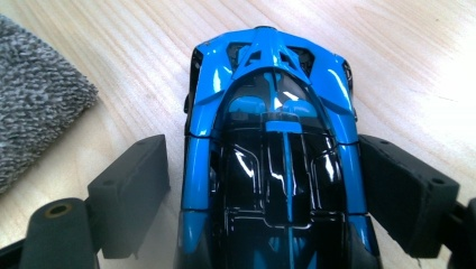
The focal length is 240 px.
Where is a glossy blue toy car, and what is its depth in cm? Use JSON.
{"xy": [273, 213], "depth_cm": 6.9}
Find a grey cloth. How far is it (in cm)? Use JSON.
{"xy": [46, 92], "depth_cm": 9.5}
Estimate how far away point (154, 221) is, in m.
0.10
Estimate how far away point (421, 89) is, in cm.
12.8
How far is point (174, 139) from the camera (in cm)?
11.0
